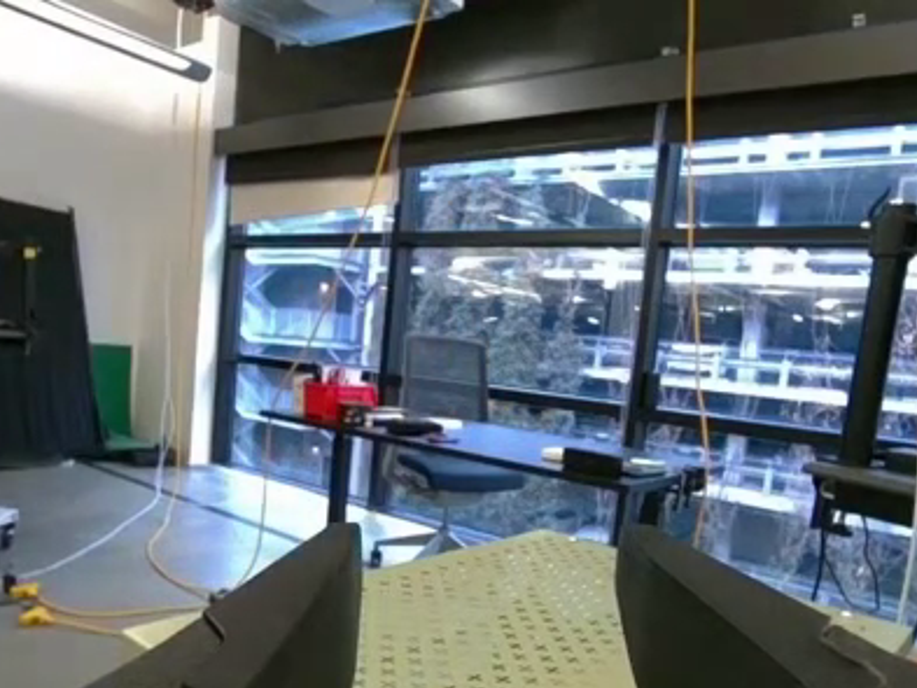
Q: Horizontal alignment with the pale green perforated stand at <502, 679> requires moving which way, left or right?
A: Right, I think.
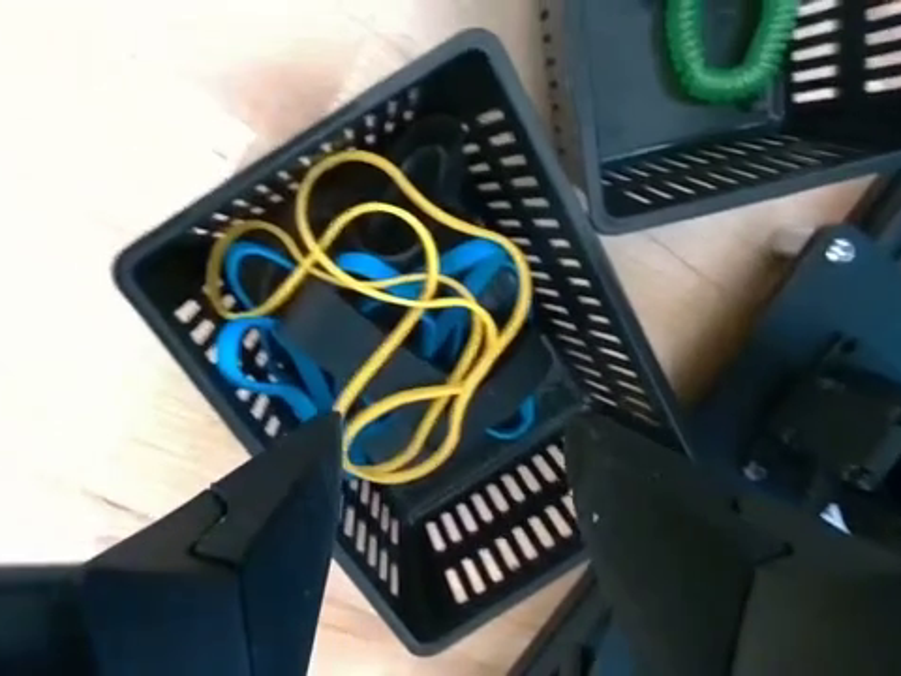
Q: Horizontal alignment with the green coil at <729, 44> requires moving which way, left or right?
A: Right, I think.
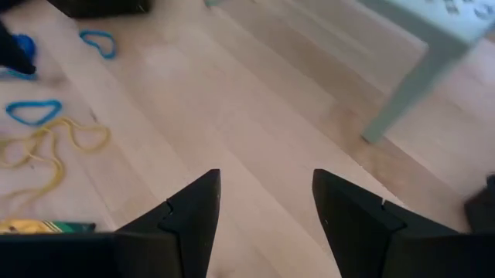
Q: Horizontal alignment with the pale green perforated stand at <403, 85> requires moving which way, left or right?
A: Right, I think.
